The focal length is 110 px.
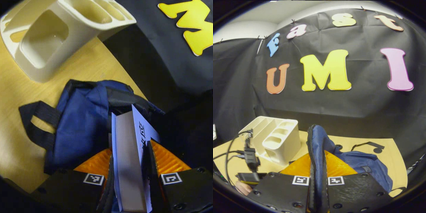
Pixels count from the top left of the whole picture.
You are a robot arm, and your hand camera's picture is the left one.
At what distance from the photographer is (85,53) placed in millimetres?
293

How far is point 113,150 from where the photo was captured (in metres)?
0.115

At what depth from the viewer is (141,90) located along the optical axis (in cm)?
53.1

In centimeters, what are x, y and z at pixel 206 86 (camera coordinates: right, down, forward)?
(47.6, -11.2, 35.9)

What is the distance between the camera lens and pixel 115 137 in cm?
13.0

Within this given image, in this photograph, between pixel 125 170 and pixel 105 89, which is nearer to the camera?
pixel 125 170

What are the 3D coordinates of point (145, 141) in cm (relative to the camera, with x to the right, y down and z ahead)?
(4.9, 5.2, 12.9)

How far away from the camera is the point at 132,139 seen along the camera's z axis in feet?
0.376

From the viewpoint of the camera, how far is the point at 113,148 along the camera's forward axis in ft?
0.378

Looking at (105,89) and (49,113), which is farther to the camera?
(105,89)

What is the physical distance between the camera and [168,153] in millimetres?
96

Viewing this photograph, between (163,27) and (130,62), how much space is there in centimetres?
24.5

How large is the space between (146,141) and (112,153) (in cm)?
5.0

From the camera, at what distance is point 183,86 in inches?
16.47

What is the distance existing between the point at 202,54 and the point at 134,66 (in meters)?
0.342

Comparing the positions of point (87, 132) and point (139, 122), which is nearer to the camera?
point (139, 122)

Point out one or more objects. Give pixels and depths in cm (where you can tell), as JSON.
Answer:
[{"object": "cream plastic bookshelf", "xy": [51, 41]}, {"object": "blue schoolbag", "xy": [82, 121], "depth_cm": 16.9}]

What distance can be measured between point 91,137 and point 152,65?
424 millimetres
